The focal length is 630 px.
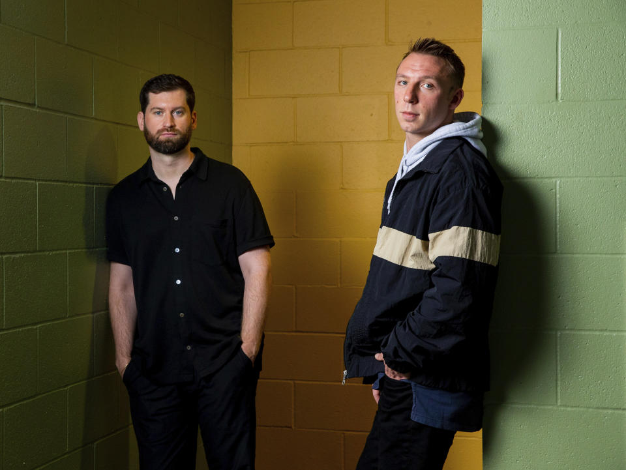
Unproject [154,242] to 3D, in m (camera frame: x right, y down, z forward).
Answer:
(-0.60, 0.03, 2.38)

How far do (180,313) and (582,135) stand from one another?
58.9 inches

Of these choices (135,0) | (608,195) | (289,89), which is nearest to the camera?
(608,195)

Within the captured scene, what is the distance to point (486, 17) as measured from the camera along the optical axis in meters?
1.88

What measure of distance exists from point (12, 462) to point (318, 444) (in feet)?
5.90

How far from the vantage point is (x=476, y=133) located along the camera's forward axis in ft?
5.77

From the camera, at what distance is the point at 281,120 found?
3.47 metres

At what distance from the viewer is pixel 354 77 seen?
3.38 m

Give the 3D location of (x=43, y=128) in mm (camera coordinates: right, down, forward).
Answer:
(-918, -362, 2162)

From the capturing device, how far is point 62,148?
226cm

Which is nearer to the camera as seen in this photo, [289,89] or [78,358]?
[78,358]

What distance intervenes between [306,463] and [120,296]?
161cm

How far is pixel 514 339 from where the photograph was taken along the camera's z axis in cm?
189

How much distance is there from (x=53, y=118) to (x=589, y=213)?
1777mm

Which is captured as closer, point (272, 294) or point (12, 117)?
point (12, 117)

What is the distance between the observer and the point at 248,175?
11.6ft

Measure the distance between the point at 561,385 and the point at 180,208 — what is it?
1.45 metres

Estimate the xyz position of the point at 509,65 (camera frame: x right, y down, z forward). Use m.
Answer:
(0.58, -0.50, 1.87)

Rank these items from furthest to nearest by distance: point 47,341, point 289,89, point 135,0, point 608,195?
point 289,89
point 135,0
point 47,341
point 608,195

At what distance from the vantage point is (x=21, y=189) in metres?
2.06

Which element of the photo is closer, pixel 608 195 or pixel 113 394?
pixel 608 195

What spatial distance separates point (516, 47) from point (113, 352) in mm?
1893

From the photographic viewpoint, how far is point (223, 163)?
2543mm
